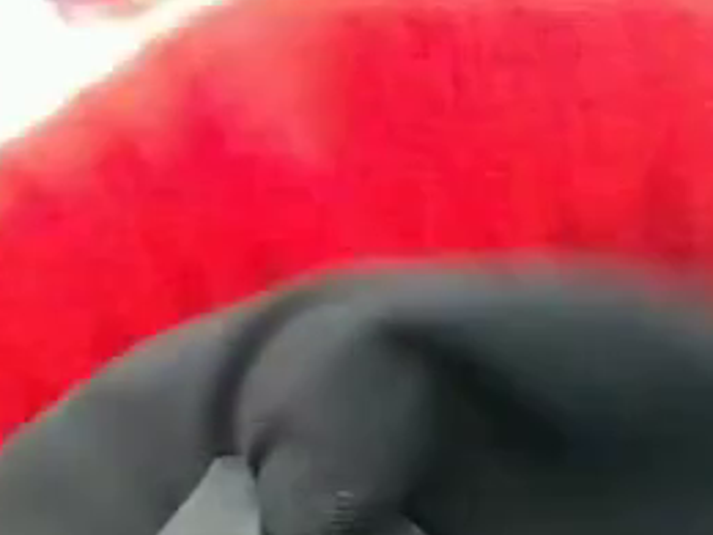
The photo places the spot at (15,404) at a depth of 24.9 cm.
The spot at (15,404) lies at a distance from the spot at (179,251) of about 7.2 cm.
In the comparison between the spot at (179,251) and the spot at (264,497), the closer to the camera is the spot at (264,497).
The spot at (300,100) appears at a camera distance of 28.2 cm.
